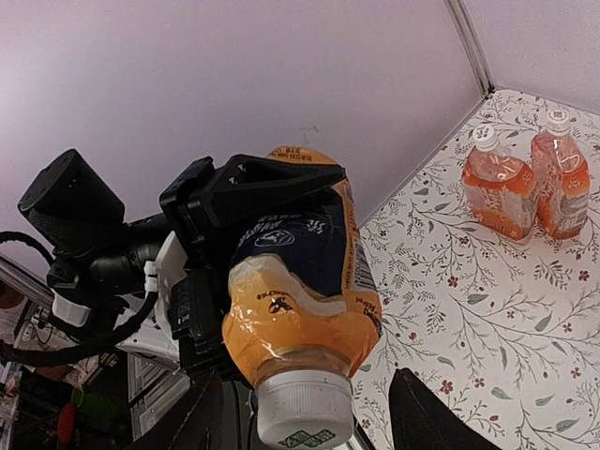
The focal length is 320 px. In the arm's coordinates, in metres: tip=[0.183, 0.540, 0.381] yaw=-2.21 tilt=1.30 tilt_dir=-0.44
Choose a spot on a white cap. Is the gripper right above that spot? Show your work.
White cap: pixel (305, 405)
Spot straight below the gripper: (305, 386)
Error right in the image ≈ 0.007 m
Error up in the image ≈ -0.010 m
Image right, in the arm's axes = (cos(yaw), sin(yaw)) = (cos(-2.21), sin(-2.21)) = (-0.597, -0.803)
Image up, in the arm's axes = (-sin(yaw), cos(yaw)) = (0.803, -0.597)
Move = error right × image right + error up × image up = 0.007 × (-0.597, -0.803) + (-0.010) × (0.803, -0.597) = (-0.012, 0.000) m
Goal = tip + move = (0.183, 0.540) + (-0.012, 0.000) = (0.171, 0.540) m
Distance to move = √((-0.012)² + 0.000²) = 0.012 m
Lined up (within 0.02 m)? 0.012 < 0.02, so yes
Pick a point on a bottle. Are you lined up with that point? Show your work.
Bottle: pixel (561, 169)
Spot straight below the gripper: (305, 386)
Error right in the image ≈ 0.219 m
Error up in the image ≈ 0.218 m
Image right, in the arm's axes = (cos(yaw), sin(yaw)) = (cos(-2.21), sin(-2.21)) = (-0.597, -0.803)
Image up, in the arm's axes = (-sin(yaw), cos(yaw)) = (0.803, -0.597)
Move = error right × image right + error up × image up = 0.219 × (-0.597, -0.803) + 0.218 × (0.803, -0.597) = (0.044, -0.306) m
Goal = tip + move = (0.183, 0.540) + (0.044, -0.306) = (0.227, 0.234) m
Distance to move = √(0.044² + (-0.306)²) = 0.309 m
Lined up (within 0.02 m)? 0.309 ≥ 0.02, so no
